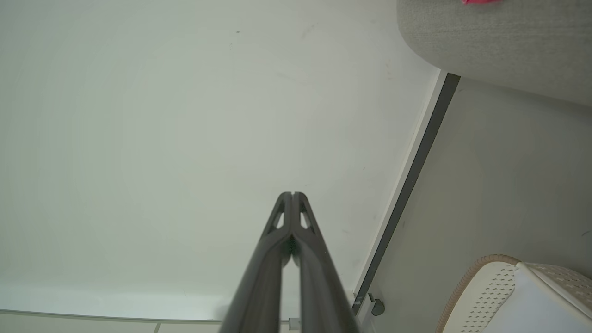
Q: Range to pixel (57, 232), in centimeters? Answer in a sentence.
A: Seen from the camera, pixel (57, 232) lies at a depth of 77.8 centimeters.
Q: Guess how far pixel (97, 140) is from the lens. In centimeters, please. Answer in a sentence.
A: Pixel (97, 140) is at a depth of 61.7 centimeters.
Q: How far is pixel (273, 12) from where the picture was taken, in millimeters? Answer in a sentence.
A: From the viewpoint of this photo, pixel (273, 12) is 495 millimeters away.
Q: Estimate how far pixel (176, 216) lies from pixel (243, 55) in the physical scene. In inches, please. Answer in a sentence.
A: Measured in 3D, the distance from pixel (243, 55) to pixel (176, 216) is 22.2 inches.
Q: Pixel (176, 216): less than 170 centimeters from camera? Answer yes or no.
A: Yes
